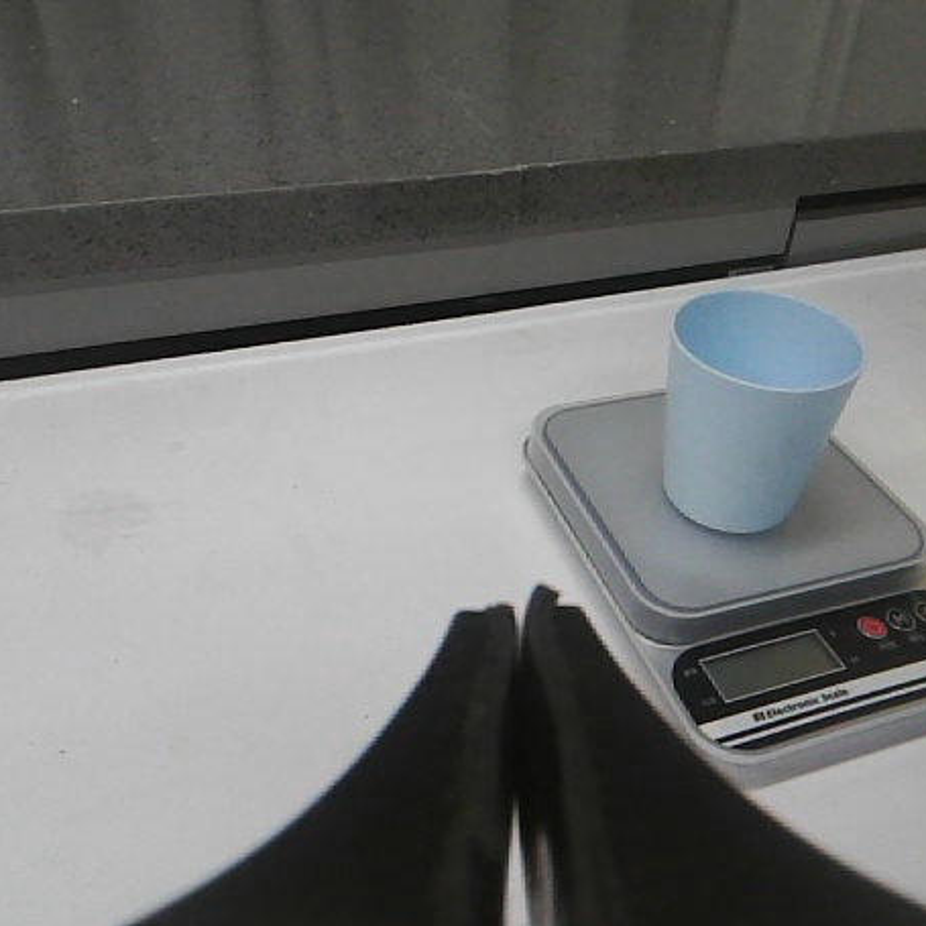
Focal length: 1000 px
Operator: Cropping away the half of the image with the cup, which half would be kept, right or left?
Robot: Left
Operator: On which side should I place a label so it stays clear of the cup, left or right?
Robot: Left
